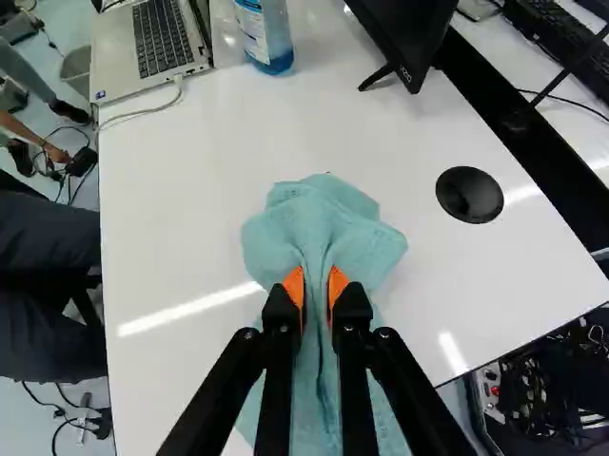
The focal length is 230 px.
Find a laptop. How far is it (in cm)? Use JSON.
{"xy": [165, 42], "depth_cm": 42.8}
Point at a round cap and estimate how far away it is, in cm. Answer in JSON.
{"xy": [469, 194], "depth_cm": 30.8}
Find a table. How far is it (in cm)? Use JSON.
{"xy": [190, 228], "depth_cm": 30.5}
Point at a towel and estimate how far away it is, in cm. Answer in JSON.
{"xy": [364, 249], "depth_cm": 18.9}
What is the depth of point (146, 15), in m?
0.469
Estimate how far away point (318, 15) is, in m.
0.463
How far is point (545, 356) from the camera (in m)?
0.732
